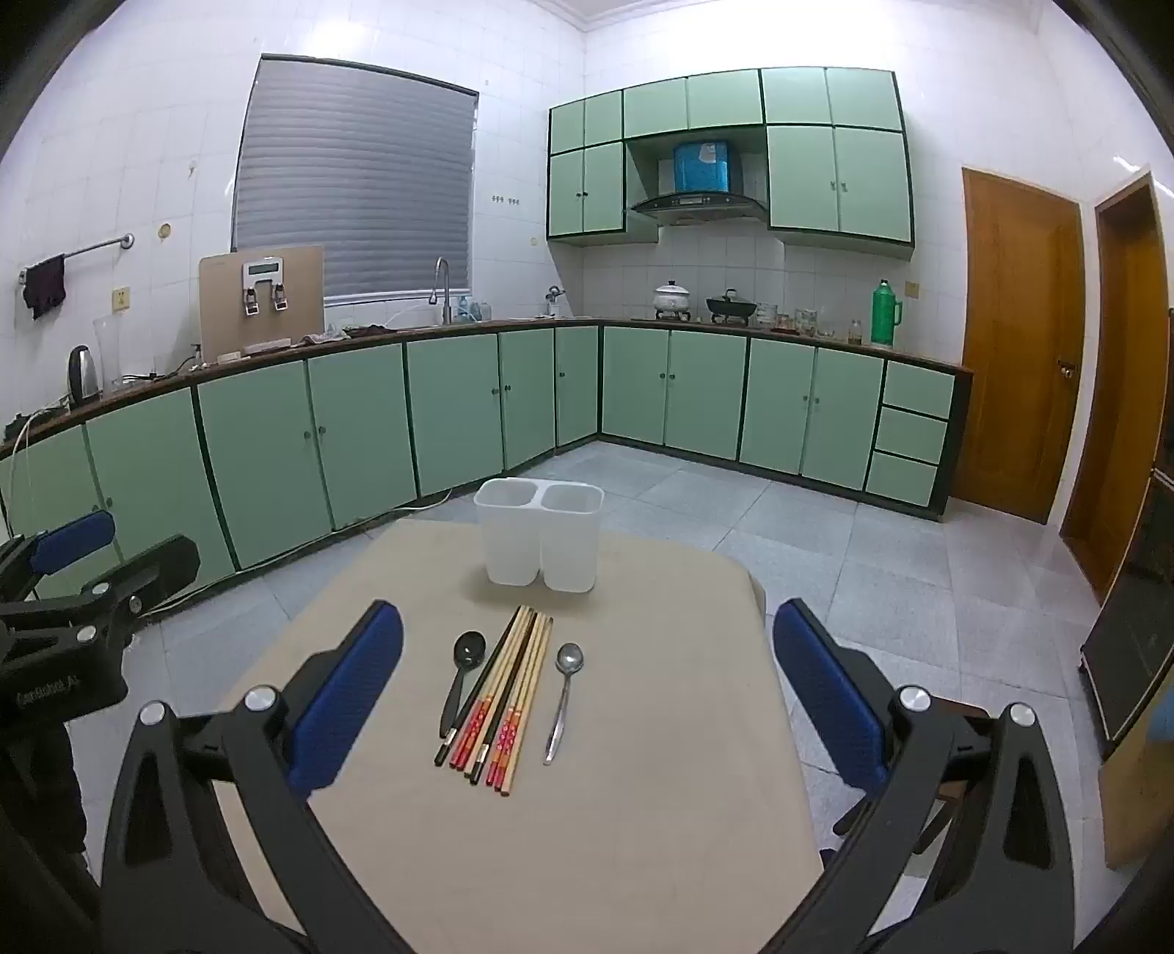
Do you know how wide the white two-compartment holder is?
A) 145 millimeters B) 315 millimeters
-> A
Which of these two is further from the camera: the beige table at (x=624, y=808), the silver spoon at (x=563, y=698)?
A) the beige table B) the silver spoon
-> B
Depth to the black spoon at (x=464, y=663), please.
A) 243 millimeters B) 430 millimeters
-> B
